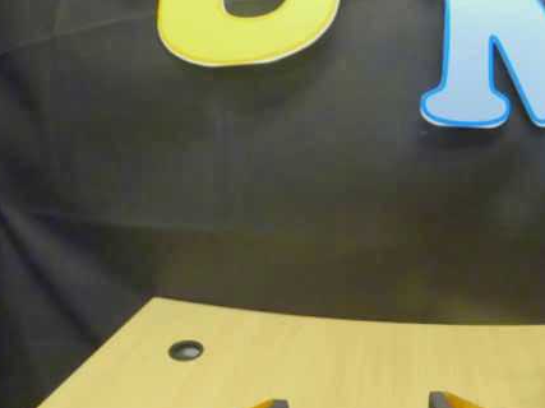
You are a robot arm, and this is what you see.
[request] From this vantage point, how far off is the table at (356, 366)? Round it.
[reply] It's 57 cm away.
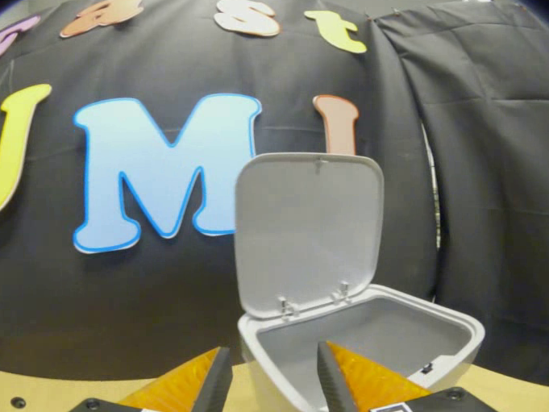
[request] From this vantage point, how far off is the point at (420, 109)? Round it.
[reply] It's 73 cm away.
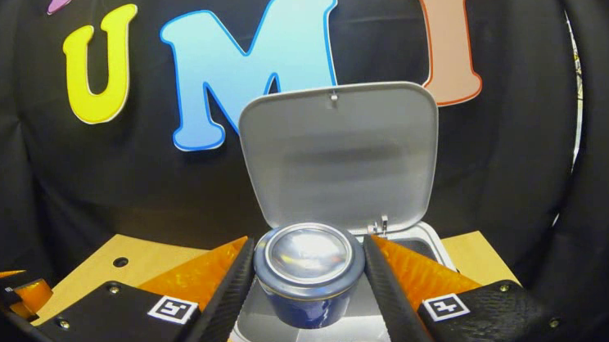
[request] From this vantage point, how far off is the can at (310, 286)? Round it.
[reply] It's 12 cm away.
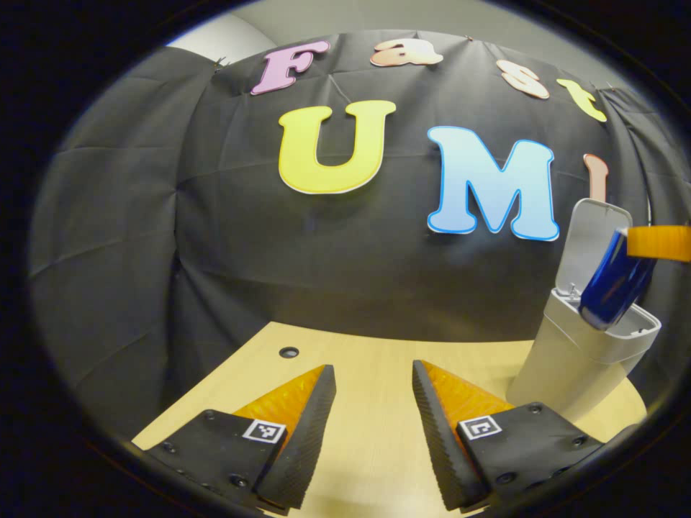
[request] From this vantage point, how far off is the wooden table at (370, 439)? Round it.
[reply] It's 31 cm away.
